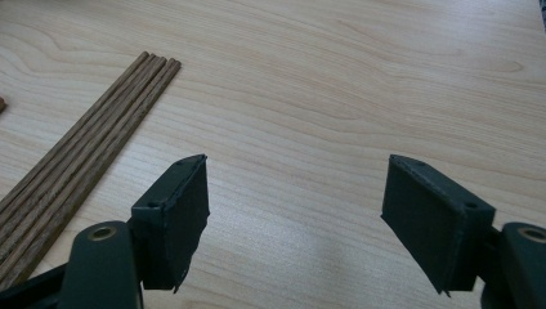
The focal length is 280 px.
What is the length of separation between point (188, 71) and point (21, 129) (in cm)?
10.9

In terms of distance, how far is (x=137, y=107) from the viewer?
0.581ft

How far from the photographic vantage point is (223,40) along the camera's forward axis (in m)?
0.215

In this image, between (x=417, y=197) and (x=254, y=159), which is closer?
(x=417, y=197)

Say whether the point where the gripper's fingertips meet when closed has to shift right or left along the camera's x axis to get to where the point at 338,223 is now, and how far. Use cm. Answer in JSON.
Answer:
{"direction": "right", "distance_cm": 2.5}

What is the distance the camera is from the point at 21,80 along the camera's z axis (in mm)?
193

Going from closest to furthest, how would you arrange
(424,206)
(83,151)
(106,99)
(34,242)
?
(424,206), (34,242), (83,151), (106,99)

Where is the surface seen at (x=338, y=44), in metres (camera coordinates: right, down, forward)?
(0.051, -0.084, 0.214)

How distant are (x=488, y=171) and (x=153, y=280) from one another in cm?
18.1

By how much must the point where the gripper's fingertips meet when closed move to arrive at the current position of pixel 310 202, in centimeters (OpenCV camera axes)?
(1.2, 2.0, 3.8)

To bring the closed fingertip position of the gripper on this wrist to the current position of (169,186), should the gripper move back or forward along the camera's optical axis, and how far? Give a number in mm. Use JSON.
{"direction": "back", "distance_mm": 37}

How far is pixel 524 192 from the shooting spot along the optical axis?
0.508 feet

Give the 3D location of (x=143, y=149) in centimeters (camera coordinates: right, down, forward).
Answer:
(-7.6, -0.3, 16.6)

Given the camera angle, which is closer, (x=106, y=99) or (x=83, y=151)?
(x=83, y=151)

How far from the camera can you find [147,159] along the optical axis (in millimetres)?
163

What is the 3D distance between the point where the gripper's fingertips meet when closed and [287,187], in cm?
4.4

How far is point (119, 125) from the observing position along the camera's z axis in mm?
170

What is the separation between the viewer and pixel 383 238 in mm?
142

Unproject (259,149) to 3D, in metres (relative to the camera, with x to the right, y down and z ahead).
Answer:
(-0.007, -0.003, 0.167)

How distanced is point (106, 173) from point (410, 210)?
155 mm

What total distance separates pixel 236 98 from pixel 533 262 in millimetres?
162

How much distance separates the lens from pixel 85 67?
199mm

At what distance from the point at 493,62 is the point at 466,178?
0.110 meters

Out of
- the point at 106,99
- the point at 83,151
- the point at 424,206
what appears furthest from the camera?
the point at 106,99

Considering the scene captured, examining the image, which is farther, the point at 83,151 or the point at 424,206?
the point at 83,151

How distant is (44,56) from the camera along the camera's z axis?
0.672ft

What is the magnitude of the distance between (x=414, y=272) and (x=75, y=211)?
0.174 metres
